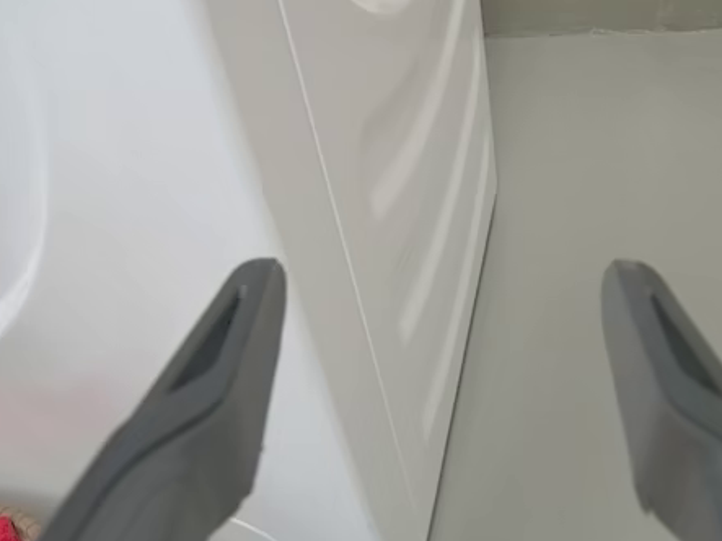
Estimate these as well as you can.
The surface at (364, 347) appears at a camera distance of 0.39 meters.
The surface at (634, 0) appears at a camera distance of 0.90 meters.
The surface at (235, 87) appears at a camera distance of 0.25 meters.
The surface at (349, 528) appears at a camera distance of 0.42 meters.
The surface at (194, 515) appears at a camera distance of 0.08 meters.
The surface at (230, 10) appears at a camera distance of 0.24 meters.
